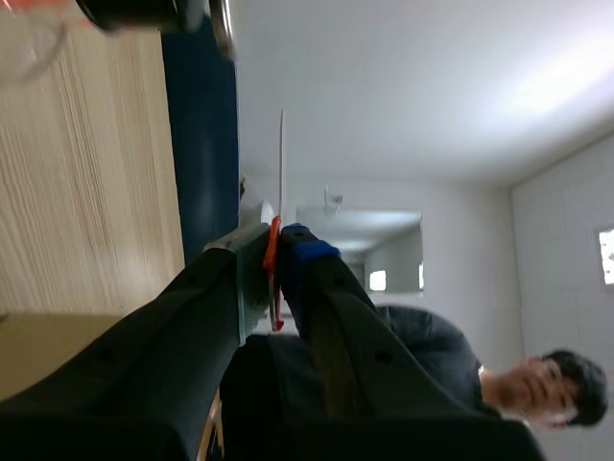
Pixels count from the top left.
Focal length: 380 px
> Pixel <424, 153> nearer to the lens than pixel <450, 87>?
no
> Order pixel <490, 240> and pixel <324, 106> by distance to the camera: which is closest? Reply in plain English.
In the depth comparison of pixel <490, 240> and pixel <324, 106>, the closer one is pixel <324, 106>.
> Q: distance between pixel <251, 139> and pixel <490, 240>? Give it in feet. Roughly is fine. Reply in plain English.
Going straight from pixel <251, 139> to pixel <490, 240> covers 6 ft.
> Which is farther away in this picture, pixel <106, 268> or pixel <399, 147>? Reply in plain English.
Comparing pixel <106, 268> with pixel <399, 147>, the object at greater depth is pixel <399, 147>.
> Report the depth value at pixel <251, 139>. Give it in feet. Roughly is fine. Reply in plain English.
The z-distance from the camera to pixel <251, 139> is 7 ft.
